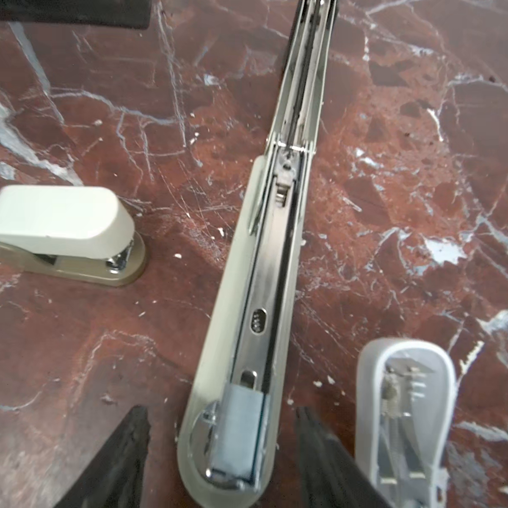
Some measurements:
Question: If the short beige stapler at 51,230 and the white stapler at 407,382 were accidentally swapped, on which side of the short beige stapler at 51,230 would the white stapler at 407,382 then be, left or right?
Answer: left

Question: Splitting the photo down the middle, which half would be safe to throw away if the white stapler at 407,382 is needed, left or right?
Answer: left

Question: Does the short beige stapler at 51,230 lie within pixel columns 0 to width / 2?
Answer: yes

